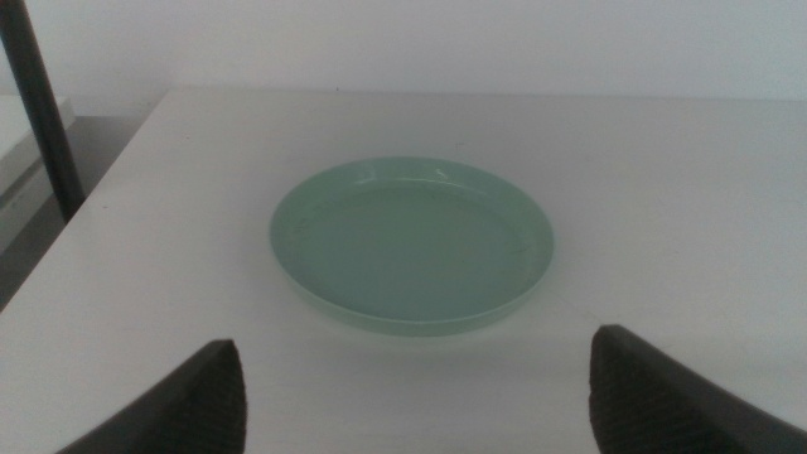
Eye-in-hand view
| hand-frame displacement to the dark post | Left: 9.3 in, up: 0.3 in, forward: 10.6 in |
